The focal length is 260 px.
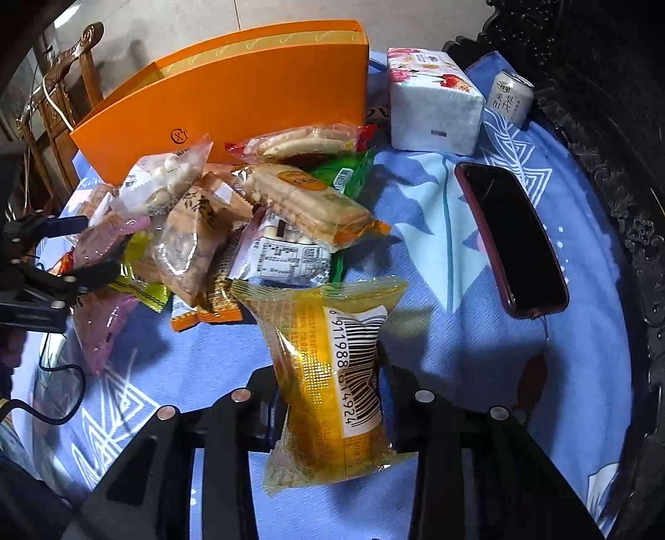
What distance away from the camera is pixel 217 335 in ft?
0.52

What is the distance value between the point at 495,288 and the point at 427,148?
0.500 ft

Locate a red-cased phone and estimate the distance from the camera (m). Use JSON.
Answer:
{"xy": [511, 236], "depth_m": 0.177}

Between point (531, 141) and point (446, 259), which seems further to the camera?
point (531, 141)

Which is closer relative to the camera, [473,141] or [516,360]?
[516,360]

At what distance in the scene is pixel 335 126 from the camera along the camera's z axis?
0.529ft

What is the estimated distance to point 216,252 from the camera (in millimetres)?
159

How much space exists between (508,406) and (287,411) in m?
0.15

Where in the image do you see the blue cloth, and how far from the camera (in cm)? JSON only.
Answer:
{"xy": [416, 291], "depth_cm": 16.3}

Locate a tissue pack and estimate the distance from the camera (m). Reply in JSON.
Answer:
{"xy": [431, 103], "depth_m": 0.173}

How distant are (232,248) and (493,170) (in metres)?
0.26

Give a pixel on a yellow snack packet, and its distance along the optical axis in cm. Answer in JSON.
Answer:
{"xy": [332, 373], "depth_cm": 8.5}

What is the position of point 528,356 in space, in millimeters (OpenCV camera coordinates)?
(142, 54, 142)

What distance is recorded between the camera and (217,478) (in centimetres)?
4.1

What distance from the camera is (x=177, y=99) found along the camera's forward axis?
0.475 ft

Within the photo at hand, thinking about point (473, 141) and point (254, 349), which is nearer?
point (254, 349)

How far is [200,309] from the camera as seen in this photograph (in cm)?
15.1

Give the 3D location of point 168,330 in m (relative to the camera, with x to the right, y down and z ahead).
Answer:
(-0.123, 0.035, 0.159)

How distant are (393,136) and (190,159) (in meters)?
0.18

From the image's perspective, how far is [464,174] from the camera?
208 mm

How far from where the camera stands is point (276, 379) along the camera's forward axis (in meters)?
0.09

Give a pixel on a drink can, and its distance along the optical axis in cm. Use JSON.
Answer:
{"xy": [513, 97], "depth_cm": 21.6}

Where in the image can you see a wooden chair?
[61,95]
